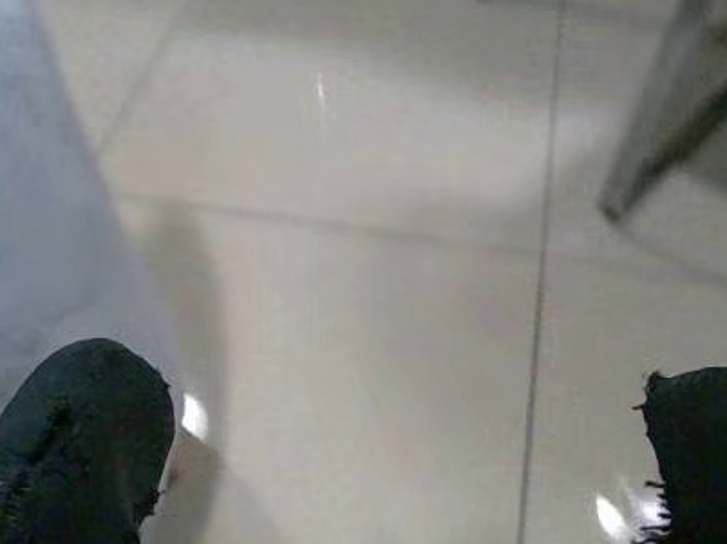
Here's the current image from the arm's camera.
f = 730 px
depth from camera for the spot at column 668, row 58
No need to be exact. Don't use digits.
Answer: six hundred seventy-six millimetres
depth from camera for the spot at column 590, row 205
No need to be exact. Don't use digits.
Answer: eight hundred forty-one millimetres
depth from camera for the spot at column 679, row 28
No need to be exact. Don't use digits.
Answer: six hundred forty-two millimetres
